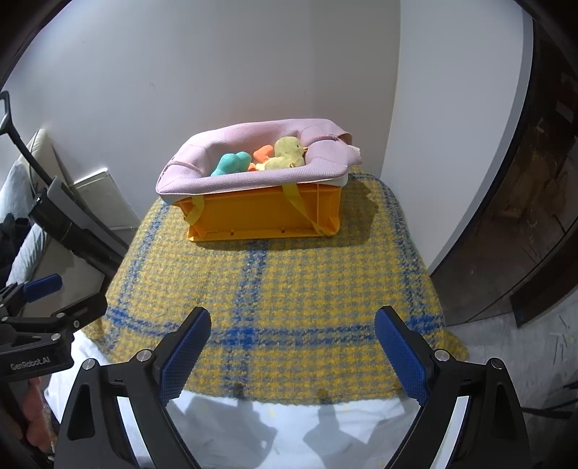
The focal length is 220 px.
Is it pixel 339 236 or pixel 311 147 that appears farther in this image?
pixel 339 236

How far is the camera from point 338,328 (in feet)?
1.01

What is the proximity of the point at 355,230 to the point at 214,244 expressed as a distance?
0.27 m

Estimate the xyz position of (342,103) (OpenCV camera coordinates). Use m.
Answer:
(0.115, -0.332, 0.436)

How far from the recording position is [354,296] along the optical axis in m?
0.34

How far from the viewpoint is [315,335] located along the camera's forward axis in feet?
0.99

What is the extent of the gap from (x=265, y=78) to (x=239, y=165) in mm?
243

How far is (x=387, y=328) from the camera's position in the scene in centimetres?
9.4

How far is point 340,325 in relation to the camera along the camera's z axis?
313 mm

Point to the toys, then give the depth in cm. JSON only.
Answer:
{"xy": [278, 156], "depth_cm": 34.0}

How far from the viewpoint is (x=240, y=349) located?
28.4 cm

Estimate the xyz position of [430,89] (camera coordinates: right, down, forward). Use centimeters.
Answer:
(23.5, -26.9, 25.7)

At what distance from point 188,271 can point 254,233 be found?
0.14 metres

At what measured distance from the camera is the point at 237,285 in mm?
347

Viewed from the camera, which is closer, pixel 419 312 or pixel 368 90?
pixel 419 312

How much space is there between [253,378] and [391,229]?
1.202 ft

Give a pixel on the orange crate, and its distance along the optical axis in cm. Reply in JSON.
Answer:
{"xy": [264, 214], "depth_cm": 36.7}

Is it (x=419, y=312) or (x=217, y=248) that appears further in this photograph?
(x=217, y=248)

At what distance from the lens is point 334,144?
334 millimetres
